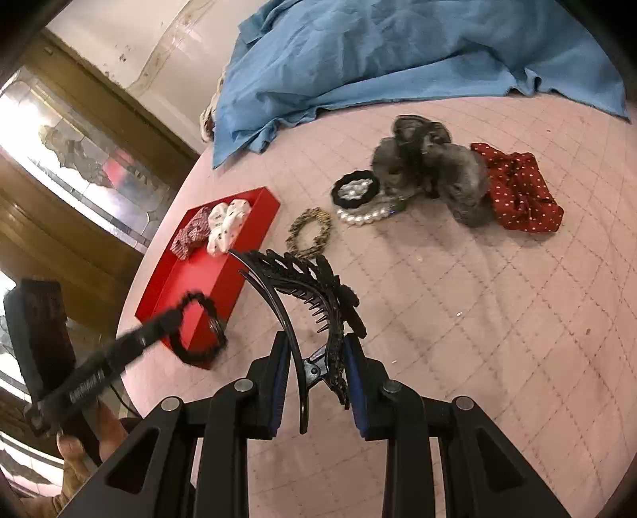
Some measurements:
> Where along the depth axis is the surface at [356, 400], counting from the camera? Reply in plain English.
In camera coordinates, the surface at [356, 400] has a depth of 0.078 m.
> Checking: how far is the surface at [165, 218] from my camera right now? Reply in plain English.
The surface at [165, 218] lies at roughly 0.681 m from the camera.
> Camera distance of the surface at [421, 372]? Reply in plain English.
The z-distance from the camera to the surface at [421, 372] is 0.144 m.
